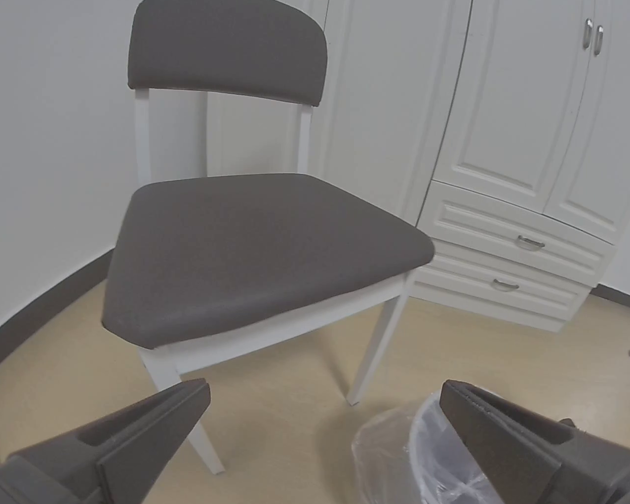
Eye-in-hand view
The image puts the spot at pixel 492,415 at a depth of 5cm.
From where the picture was taken, the spot at pixel 129,191 is about 80cm away.
The scene depth at the spot at pixel 344,396 is 56cm.
From where the picture was taken, the spot at pixel 159,354 is about 19cm away.
The depth of the spot at pixel 295,93 is 48cm.
The segment joining the spot at pixel 215,250 and the spot at pixel 344,396 has a length of 50cm.
The segment joining the spot at pixel 129,191 and the spot at pixel 295,93 has a length of 71cm.
The image puts the spot at pixel 111,276 at a depth of 19cm.
